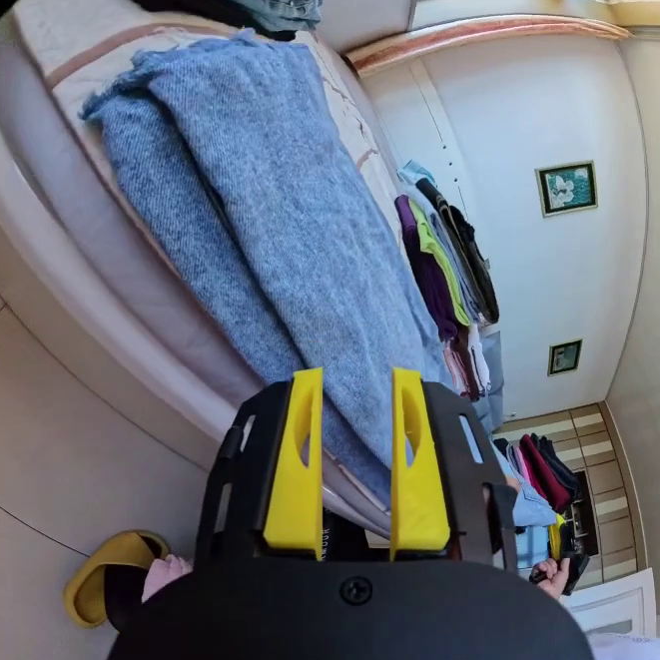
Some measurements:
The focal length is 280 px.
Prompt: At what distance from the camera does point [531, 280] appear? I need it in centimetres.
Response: 244

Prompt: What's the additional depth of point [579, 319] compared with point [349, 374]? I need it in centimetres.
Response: 226

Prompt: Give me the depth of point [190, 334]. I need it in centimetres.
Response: 21

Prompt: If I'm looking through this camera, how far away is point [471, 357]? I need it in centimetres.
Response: 88

